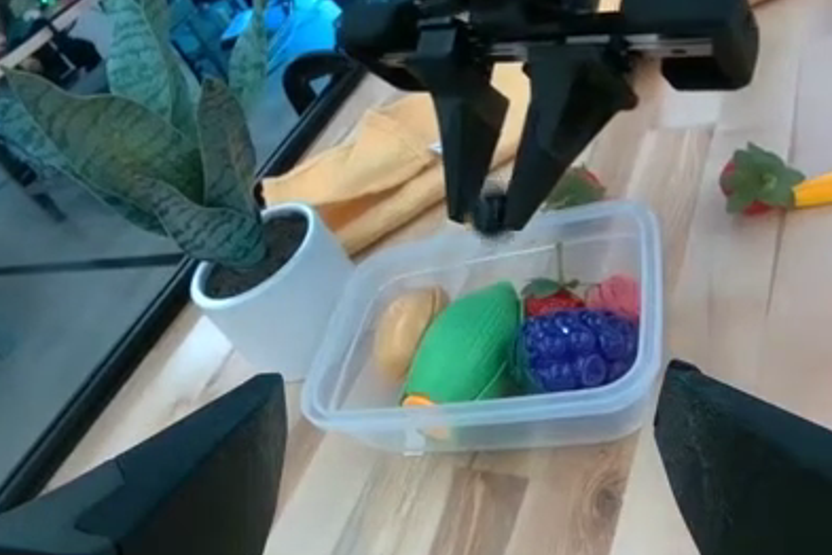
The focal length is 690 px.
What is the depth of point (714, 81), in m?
0.285
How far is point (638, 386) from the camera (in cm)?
26.2
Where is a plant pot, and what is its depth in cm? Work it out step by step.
Pixel: (272, 318)
Edge pixels: (229, 340), (339, 243)
Apparent size = √((339 - 229)² + (340 - 243)²) = 147 px
Physical size ≈ 9.0 cm
Depth = focal length · physical size / apparent size = 690 · 9.0 / 147 = 42.2 cm
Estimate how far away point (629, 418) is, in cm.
30.0
